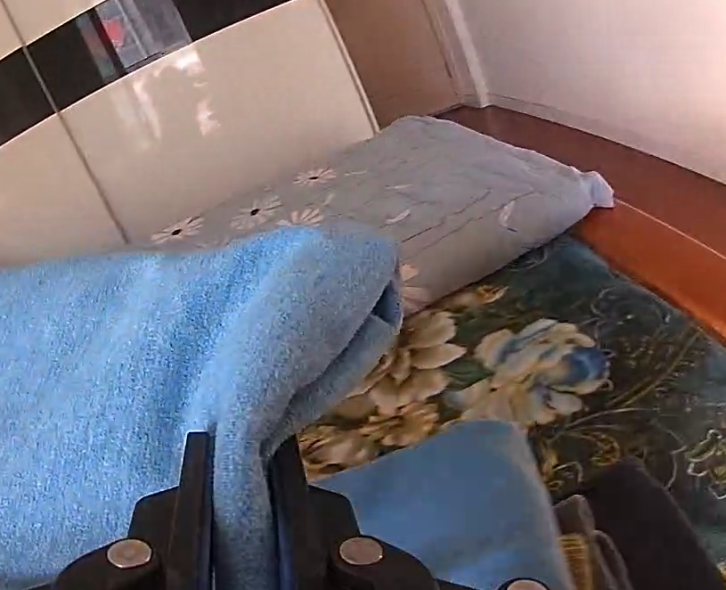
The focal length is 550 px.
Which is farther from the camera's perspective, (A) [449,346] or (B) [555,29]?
(B) [555,29]

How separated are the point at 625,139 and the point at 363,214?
1869 millimetres

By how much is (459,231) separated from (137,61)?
1.442m

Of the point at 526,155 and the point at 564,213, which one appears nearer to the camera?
the point at 564,213

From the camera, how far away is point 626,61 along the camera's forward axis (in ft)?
6.695

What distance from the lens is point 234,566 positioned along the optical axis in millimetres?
90

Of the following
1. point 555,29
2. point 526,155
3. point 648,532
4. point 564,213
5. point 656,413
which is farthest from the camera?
point 555,29

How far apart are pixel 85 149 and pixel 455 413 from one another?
171.7 centimetres

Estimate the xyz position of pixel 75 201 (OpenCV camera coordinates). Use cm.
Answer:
(-106.2, -36.0, 181.6)

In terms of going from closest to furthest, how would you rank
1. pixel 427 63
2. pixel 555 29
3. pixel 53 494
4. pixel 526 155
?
pixel 53 494
pixel 526 155
pixel 555 29
pixel 427 63

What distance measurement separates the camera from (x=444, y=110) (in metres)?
3.673

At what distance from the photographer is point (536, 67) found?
275.3cm

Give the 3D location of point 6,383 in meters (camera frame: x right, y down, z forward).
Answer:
(-0.121, 0.031, 0.157)

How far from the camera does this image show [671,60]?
1.766 metres

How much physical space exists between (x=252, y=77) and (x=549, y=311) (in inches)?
58.72

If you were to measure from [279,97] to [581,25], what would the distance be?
149.0 cm

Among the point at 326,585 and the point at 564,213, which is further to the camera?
the point at 564,213

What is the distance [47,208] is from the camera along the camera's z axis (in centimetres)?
179.3

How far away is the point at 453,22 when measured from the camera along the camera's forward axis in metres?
3.232

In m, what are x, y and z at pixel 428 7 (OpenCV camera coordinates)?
(0.532, -1.921, 3.335)

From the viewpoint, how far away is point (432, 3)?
328.4 centimetres

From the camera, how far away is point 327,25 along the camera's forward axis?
5.991ft

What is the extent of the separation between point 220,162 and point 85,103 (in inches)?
21.82
